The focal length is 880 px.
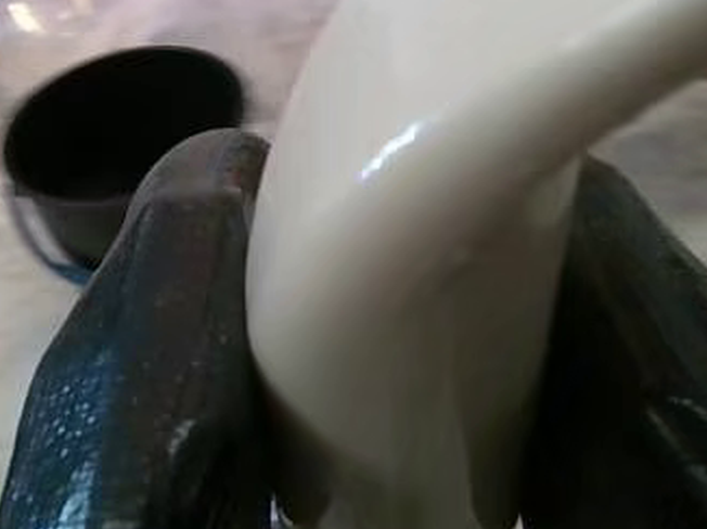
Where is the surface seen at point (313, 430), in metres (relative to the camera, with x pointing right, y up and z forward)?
(-0.003, -0.012, 0.065)

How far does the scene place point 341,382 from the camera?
6.2 centimetres

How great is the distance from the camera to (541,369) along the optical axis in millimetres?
69

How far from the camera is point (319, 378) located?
0.204ft

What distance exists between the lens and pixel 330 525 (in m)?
0.074

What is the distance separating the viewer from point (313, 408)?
2.51 inches

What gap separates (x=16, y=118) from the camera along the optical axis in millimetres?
947

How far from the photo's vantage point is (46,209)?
2.810 ft

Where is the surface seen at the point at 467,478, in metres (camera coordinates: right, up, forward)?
(0.008, -0.016, 0.071)

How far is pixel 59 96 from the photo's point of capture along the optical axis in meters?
0.999

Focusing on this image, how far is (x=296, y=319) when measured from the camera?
0.061 m

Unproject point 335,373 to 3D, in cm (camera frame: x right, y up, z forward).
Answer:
(-0.1, -0.7, 6.2)
